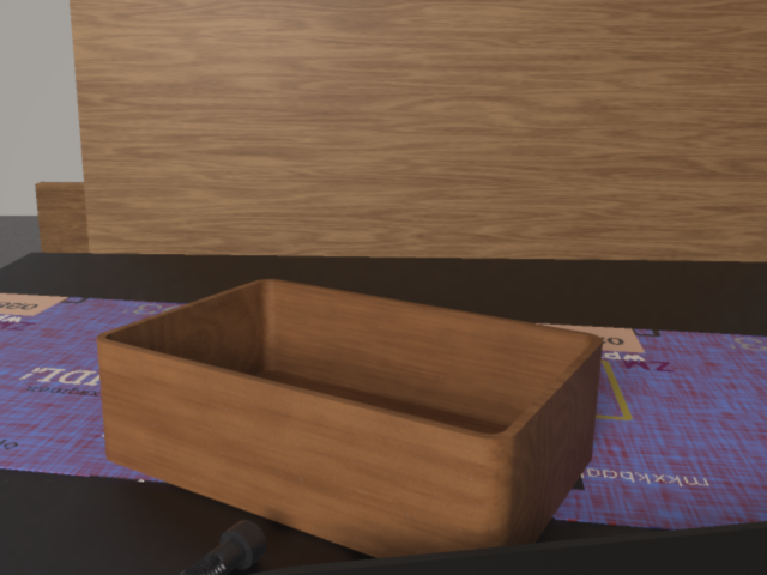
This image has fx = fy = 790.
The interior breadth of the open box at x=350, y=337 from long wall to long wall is 0.10m.
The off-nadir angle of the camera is 75 degrees.
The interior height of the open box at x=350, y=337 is 0.04m.
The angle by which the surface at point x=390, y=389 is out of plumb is 1 degree.
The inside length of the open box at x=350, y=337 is 0.15m.
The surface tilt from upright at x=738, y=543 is 0 degrees.
